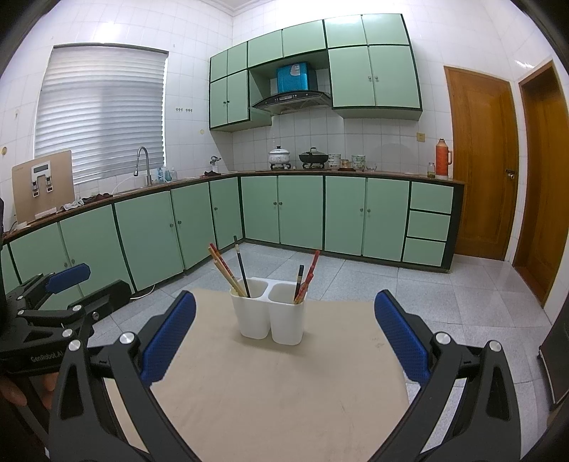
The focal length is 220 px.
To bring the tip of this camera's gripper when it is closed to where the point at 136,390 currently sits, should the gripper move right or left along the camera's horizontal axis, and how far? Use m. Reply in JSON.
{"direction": "left", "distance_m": 0.050}

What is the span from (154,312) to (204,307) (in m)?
1.00

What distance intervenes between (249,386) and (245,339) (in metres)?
0.13

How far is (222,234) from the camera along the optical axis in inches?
83.03

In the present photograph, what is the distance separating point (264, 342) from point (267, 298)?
0.389 feet

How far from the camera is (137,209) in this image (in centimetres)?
128.4

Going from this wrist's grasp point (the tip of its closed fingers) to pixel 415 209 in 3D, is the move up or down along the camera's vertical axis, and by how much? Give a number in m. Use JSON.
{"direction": "up", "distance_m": 0.221}

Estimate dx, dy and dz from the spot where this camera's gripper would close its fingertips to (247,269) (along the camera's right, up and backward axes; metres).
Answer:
(-0.329, -0.277, -1.713)

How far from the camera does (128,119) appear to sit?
146.3 centimetres

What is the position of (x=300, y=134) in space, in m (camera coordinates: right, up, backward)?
(0.171, 1.114, -2.304)

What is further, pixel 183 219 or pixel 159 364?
pixel 183 219

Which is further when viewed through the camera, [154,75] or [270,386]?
[154,75]

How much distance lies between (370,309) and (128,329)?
1372mm

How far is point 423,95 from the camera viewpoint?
4.989 ft

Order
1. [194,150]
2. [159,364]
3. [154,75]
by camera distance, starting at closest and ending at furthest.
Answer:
[159,364], [154,75], [194,150]

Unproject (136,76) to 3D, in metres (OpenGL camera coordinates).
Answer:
(-1.482, 1.555, -1.359)

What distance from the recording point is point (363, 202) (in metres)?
1.70

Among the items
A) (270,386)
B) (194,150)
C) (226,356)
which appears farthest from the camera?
(194,150)

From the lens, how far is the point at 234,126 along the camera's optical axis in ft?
7.61

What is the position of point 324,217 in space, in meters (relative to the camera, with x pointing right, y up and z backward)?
(0.343, 0.136, -1.913)

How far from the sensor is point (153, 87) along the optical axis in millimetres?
1566

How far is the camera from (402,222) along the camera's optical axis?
1582mm

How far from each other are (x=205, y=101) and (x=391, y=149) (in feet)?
7.24

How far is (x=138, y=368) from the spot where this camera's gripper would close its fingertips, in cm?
9.4

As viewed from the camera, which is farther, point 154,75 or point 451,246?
point 154,75

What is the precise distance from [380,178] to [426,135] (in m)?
0.83

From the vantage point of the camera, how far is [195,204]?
1761 millimetres
